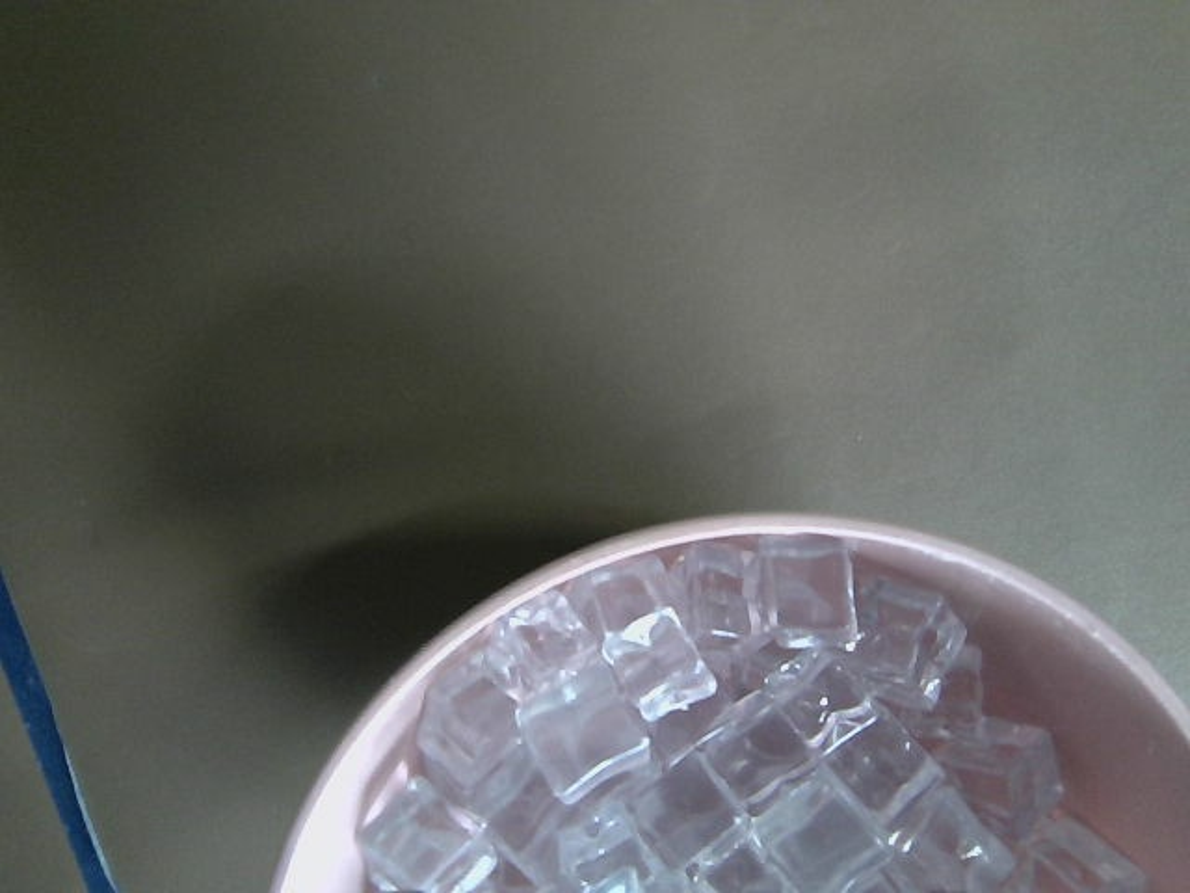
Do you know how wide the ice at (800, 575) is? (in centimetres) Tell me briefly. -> Best guess: 2.3 cm.
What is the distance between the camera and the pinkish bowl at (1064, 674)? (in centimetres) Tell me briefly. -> Depth: 19.1 cm.
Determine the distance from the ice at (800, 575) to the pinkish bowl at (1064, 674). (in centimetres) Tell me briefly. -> Best guess: 6.1 cm.
